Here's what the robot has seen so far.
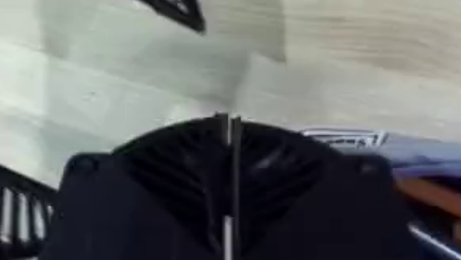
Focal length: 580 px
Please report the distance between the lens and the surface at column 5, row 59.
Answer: 45.7 cm.
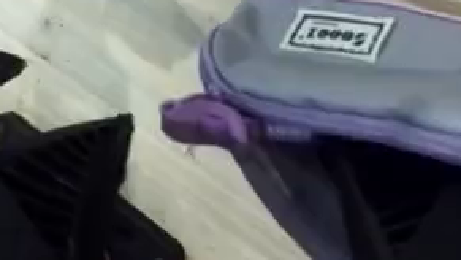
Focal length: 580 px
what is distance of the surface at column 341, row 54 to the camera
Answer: 20.9 cm.
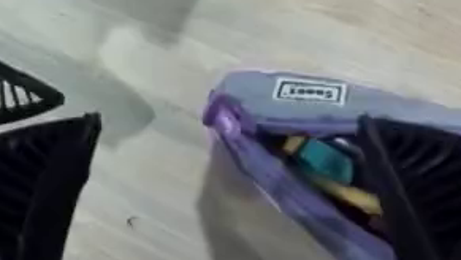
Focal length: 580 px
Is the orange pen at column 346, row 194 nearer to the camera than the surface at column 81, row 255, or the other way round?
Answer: The orange pen at column 346, row 194.
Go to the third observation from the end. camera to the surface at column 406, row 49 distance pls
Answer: 31.5 cm.
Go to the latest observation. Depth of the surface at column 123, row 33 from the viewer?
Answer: 40.9 cm.
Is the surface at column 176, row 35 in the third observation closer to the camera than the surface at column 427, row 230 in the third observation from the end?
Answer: No.
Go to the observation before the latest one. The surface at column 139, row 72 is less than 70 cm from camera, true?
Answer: Yes.
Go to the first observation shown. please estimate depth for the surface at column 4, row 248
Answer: 24.1 cm.
